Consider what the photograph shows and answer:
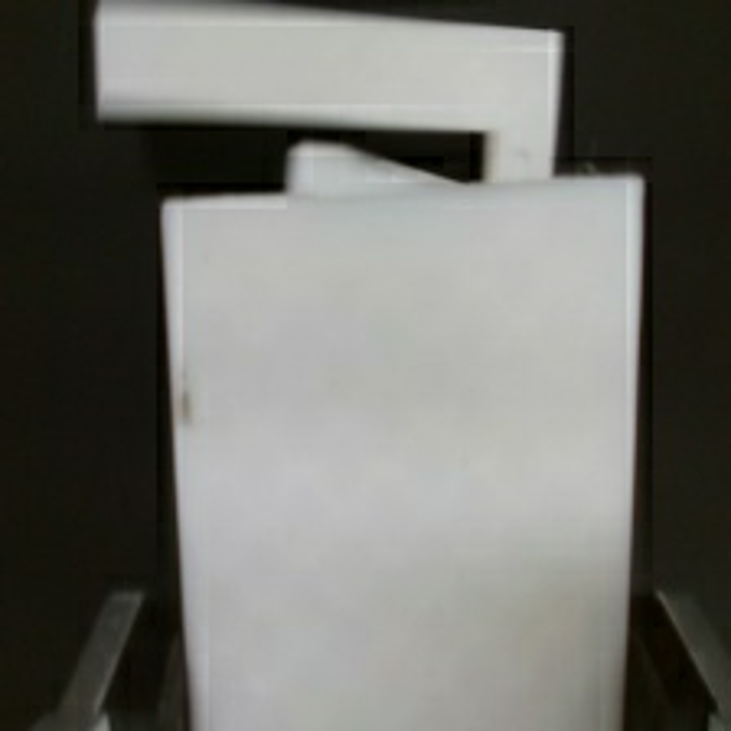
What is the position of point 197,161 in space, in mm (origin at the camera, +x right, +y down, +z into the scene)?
(-76, -49, 225)

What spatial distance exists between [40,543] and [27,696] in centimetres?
4.9

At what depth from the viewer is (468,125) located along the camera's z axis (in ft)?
0.643

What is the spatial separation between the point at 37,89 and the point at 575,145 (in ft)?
0.759

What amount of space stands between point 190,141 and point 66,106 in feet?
0.179

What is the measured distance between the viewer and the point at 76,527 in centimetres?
24.9

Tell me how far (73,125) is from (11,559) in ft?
0.408

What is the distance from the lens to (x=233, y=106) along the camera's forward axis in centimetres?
19.3

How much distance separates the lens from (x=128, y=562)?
250 mm

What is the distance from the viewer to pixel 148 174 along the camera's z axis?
0.745ft

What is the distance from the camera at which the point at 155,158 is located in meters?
0.226

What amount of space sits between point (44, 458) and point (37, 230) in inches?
2.39

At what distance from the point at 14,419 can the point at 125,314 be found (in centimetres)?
6.3

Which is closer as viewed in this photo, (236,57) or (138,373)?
(236,57)

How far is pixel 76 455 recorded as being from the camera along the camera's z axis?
0.244 m

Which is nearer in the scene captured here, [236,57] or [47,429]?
[236,57]

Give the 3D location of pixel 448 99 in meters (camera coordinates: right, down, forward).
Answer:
(0.029, -0.055, 0.195)

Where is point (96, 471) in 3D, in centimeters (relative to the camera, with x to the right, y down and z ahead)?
(-13.0, 3.0, 24.5)

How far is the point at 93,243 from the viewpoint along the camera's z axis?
0.760ft

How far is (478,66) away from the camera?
193mm
